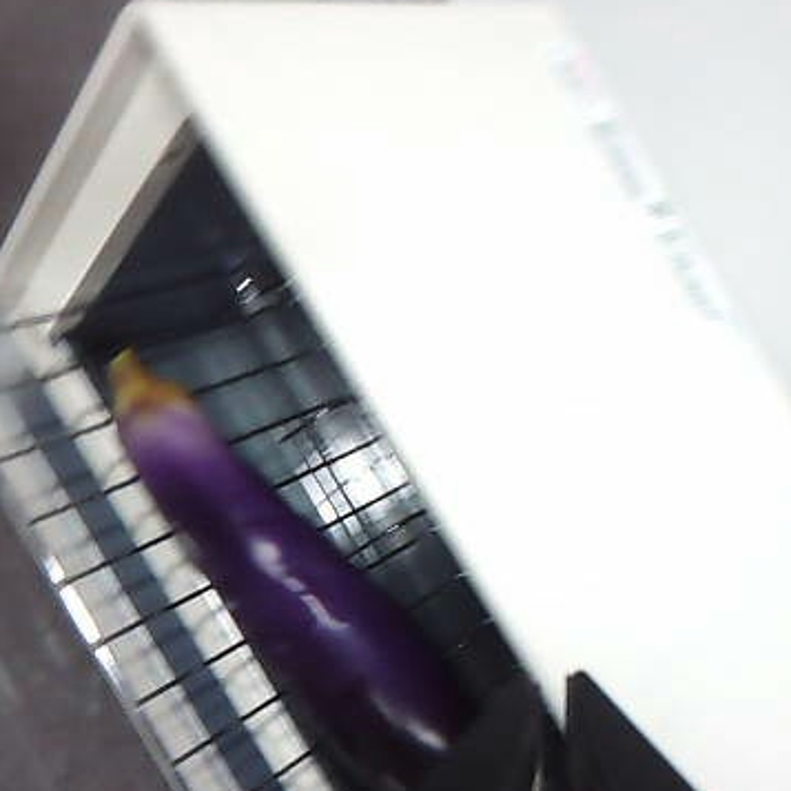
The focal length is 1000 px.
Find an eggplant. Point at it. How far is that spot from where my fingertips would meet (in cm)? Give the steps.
Where the fingertips would meet: at (555, 704), depth ≈ 12.3 cm
Eggplant: at (335, 643), depth ≈ 33.7 cm
Forward = object depth - fingertip depth = 33.7 - 12.3 = 21.4 cm
Right of the fingertips ≈ -7.2 cm
Down from the fingertips ≈ 3.1 cm
Distance = sqrt(forward^2 + right^2 + down^2) = sqrt(21.4^2 + (-7.2)^2 + 3.1^2) = 22.8 cm
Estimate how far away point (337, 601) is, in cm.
34.0
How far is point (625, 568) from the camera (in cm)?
31.3
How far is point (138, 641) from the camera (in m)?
0.41
